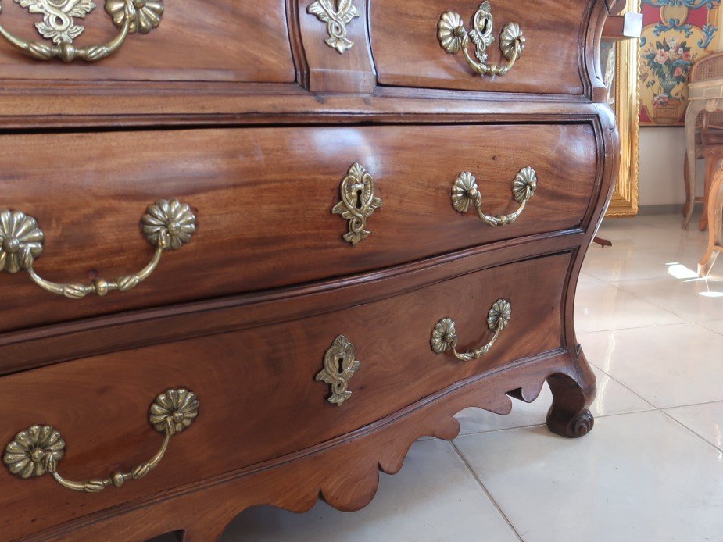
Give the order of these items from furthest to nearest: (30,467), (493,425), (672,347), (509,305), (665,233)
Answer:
(665,233) → (672,347) → (493,425) → (509,305) → (30,467)

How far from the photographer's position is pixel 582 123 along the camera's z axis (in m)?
1.11

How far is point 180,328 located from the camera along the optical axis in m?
0.74

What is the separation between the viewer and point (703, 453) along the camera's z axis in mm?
1299

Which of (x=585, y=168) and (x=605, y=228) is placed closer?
(x=585, y=168)

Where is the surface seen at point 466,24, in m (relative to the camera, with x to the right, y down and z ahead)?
(0.16, -0.36, 0.93)

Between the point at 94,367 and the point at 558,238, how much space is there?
81 centimetres

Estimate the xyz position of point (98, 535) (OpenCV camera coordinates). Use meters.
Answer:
(-0.32, 0.32, 0.78)

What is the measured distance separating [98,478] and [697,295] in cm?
236

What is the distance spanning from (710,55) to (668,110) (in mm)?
401

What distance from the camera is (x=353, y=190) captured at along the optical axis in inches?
31.9

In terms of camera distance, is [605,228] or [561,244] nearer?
[561,244]

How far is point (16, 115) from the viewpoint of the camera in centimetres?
61

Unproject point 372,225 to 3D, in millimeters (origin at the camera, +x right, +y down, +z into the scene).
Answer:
(15, -62, 852)

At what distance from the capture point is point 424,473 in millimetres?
1244

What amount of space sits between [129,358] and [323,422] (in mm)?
309

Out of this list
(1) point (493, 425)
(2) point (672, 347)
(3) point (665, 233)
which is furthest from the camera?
(3) point (665, 233)

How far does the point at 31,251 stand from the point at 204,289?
7.3 inches

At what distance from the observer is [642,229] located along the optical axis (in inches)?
152

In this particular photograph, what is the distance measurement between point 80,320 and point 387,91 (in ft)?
1.56

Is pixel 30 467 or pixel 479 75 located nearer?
pixel 30 467

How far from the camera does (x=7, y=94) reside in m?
0.60

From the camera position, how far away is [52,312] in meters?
0.66
